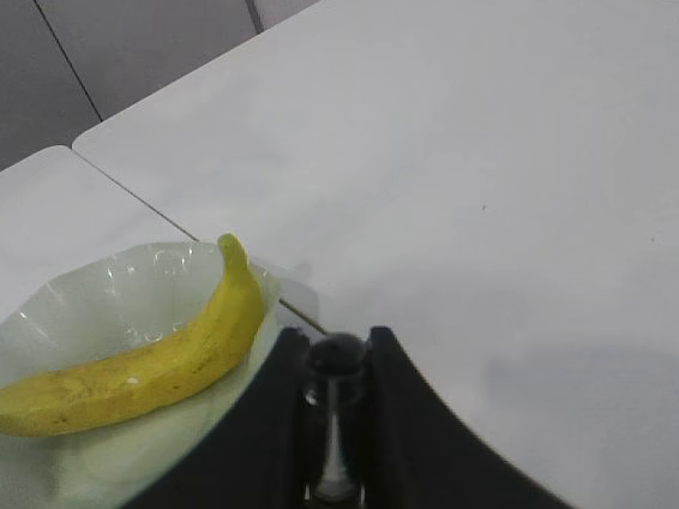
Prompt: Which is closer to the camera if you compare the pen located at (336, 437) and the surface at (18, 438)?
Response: The pen located at (336, 437) is closer to the camera.

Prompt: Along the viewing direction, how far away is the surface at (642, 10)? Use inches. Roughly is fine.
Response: It's roughly 26 inches from the lens.

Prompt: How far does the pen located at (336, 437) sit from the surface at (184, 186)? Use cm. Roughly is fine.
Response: Estimated: 54 centimetres.

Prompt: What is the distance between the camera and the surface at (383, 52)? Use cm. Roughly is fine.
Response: That's 74 centimetres.

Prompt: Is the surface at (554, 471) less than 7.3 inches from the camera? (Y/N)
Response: N

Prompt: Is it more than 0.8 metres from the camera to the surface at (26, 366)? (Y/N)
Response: N

